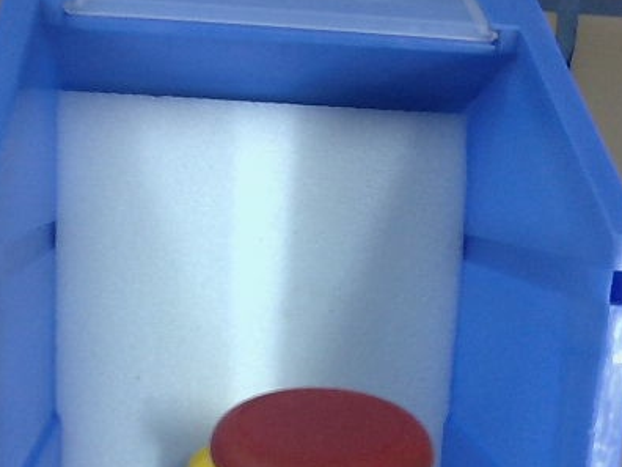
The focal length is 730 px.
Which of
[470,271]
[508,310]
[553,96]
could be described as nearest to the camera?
[553,96]

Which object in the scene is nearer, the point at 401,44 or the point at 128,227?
the point at 401,44

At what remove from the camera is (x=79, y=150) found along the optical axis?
0.962 feet

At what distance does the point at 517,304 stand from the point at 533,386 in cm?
3.1

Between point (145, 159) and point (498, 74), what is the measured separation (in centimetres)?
14.5

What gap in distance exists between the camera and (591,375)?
235mm

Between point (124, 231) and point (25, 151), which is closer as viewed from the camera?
point (25, 151)

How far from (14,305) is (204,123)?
113 mm

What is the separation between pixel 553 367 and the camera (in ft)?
0.833

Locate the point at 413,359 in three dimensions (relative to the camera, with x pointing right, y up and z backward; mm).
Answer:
(46, -56, -326)

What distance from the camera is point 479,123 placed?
0.311 m

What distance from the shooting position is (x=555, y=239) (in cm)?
25.6

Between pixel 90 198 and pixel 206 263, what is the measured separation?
2.15 inches

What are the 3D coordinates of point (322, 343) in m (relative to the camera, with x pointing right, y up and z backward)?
(0.005, -0.048, -0.319)

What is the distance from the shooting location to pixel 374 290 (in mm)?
320

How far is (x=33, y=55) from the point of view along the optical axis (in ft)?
0.798

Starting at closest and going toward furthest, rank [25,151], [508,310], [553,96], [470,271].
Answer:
[25,151] < [553,96] < [508,310] < [470,271]

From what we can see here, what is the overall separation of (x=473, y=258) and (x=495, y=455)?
81mm

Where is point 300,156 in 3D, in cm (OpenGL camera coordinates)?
(-0.4, 3.2, -31.1)

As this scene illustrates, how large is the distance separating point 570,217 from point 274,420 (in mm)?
145

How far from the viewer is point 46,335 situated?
0.915 ft

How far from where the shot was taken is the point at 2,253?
21.2cm

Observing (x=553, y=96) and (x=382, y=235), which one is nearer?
(x=553, y=96)
